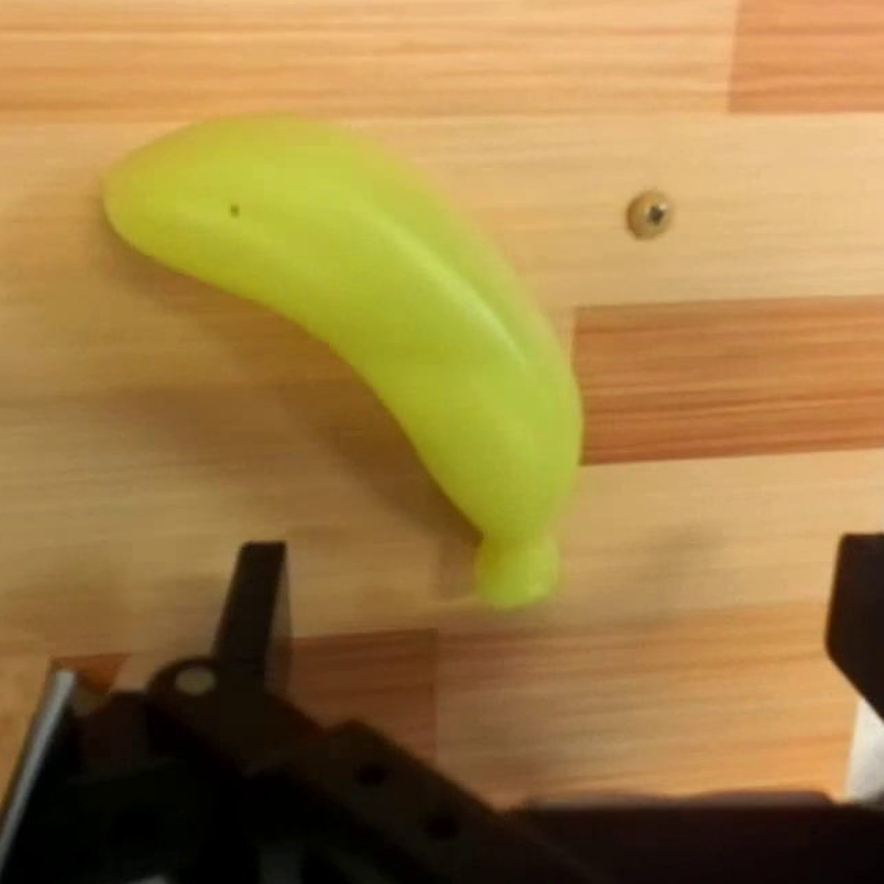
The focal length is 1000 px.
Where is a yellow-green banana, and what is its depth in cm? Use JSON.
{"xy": [368, 299], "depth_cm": 15.0}
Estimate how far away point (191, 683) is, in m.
0.12
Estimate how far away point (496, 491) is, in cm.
16.6
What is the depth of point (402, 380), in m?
0.16
